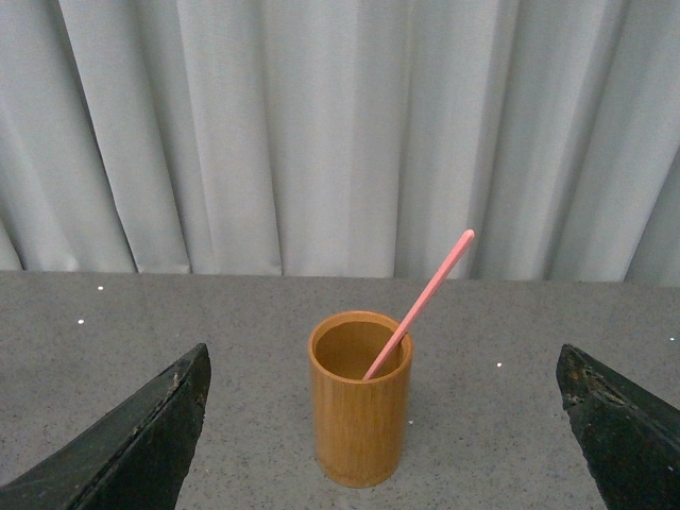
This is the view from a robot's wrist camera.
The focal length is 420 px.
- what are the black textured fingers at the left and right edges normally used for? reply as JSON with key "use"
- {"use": "gripping objects"}
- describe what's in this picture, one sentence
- An orange-brown cup with a pink stick leaning in it stands on a speckled grey surface in front of a light grey curtain, with black gripper fingers at both sides.
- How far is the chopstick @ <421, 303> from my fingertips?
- 22.7cm
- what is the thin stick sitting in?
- an orange-brown cup
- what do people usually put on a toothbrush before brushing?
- toothpaste
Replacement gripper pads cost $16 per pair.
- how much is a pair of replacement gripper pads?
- $16
